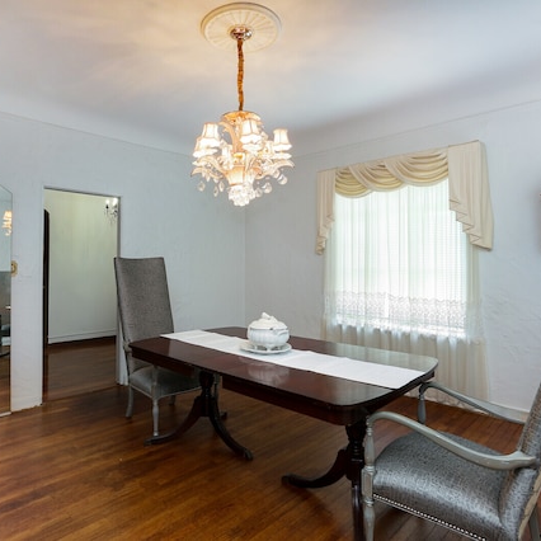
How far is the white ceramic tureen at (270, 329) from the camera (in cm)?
229.9
